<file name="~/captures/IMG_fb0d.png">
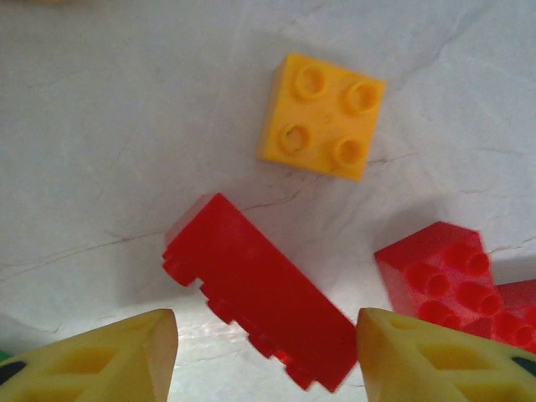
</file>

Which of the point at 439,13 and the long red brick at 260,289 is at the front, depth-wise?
the long red brick at 260,289
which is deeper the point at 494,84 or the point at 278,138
the point at 494,84
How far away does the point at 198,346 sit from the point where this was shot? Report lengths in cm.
11.9 centimeters
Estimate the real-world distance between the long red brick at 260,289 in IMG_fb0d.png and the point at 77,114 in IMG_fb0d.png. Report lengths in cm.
7.7 centimeters
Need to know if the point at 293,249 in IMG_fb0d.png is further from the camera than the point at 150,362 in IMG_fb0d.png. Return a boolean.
true
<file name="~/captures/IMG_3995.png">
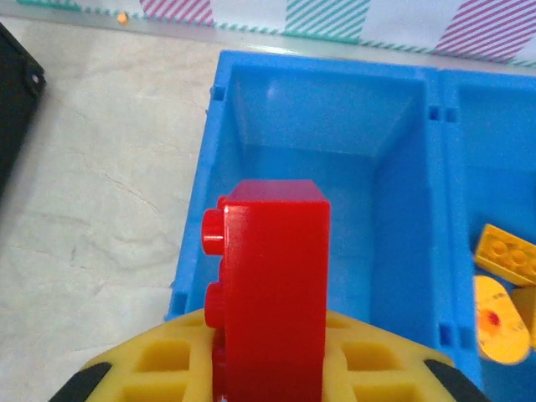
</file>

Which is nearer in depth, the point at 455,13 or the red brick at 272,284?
the red brick at 272,284
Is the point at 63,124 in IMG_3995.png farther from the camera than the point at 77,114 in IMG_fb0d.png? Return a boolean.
true
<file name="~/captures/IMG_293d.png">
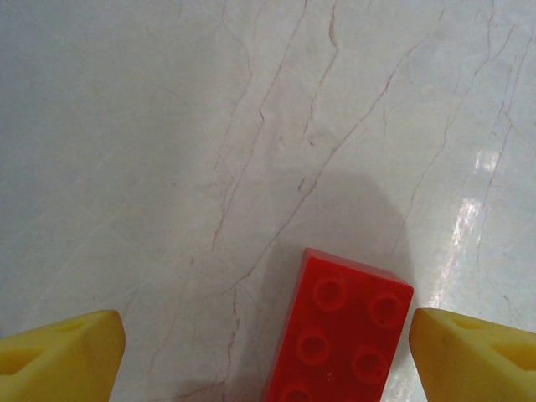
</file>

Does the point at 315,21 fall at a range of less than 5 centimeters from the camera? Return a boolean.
false
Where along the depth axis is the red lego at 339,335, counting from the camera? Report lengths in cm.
9.4 centimeters
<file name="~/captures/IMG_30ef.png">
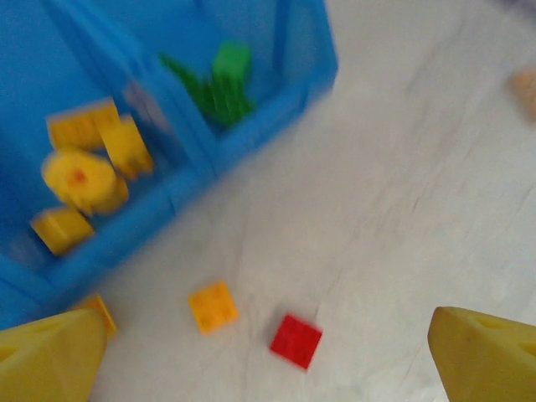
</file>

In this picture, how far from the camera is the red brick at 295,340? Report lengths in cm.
24.7 centimeters
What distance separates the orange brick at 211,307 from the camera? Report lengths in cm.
25.5 centimeters
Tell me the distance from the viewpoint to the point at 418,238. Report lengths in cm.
29.9 centimeters
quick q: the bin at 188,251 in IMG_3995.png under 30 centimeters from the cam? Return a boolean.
true
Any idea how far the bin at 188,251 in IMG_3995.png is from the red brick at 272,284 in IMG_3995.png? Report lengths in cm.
14.1 centimeters
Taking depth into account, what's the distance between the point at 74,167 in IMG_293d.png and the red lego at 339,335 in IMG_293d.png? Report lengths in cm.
10.8 centimeters
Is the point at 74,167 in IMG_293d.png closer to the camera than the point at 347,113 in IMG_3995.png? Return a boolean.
true
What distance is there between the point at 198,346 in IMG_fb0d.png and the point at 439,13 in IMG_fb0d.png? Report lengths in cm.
14.9 centimeters
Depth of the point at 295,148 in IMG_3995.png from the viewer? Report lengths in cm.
32.1 centimeters
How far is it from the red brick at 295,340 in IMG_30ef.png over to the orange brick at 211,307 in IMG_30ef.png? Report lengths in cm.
6.9 centimeters
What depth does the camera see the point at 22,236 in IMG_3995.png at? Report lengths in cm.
30.6 centimeters
